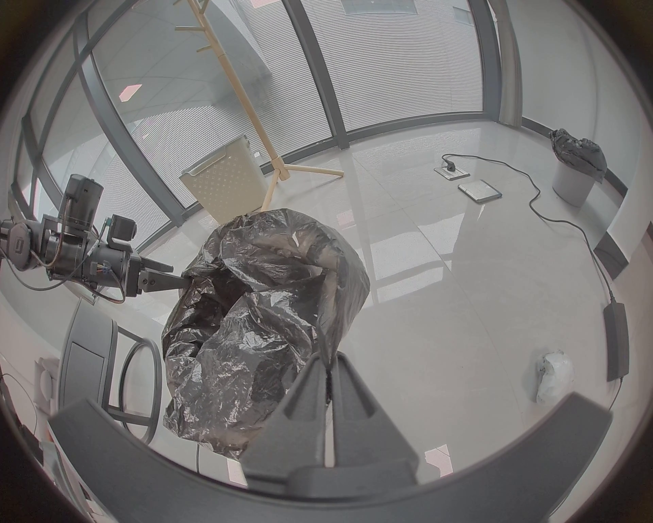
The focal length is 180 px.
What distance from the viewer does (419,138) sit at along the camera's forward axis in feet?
2.956

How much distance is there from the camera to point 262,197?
83.7cm

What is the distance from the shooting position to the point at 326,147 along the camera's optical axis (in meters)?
1.123

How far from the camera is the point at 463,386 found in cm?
22.3

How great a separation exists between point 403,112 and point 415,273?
4.429ft

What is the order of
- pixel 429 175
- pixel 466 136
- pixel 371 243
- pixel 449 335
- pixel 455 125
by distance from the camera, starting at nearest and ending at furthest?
pixel 449 335, pixel 371 243, pixel 429 175, pixel 466 136, pixel 455 125

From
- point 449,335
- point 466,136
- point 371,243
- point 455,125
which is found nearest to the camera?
point 449,335

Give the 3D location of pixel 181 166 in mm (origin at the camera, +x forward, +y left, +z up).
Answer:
(1041, 1149, 746)

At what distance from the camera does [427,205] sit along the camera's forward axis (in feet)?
1.712

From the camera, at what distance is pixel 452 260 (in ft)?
1.253

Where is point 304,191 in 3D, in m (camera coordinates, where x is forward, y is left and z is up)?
(0.824, 0.106, 0.340)

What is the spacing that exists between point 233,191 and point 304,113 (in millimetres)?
771

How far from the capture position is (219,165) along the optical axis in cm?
65.7

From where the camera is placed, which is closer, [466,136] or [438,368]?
[438,368]

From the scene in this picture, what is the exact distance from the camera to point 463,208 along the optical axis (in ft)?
1.534

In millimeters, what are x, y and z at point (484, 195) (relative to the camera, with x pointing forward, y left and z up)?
(460, -545, 225)

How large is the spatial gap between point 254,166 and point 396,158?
70.5cm

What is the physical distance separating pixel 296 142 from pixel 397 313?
4.258ft

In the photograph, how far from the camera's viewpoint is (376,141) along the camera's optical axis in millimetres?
1013

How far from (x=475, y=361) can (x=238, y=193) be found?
1.033 m

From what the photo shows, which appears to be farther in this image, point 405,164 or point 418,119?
point 418,119

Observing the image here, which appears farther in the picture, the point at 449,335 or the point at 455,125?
the point at 455,125

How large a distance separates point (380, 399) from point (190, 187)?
1042 mm
